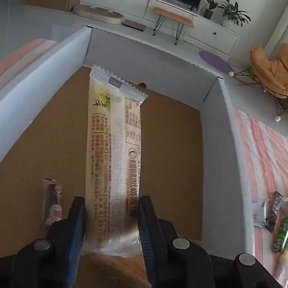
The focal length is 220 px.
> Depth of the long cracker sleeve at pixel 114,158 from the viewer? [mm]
Maybe 112 mm.
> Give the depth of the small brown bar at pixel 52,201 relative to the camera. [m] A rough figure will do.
Approximately 0.25 m.
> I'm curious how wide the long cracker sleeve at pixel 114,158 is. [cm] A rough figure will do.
Something like 3 cm.
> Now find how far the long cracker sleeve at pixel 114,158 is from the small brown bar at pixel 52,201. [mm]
approx 166 mm
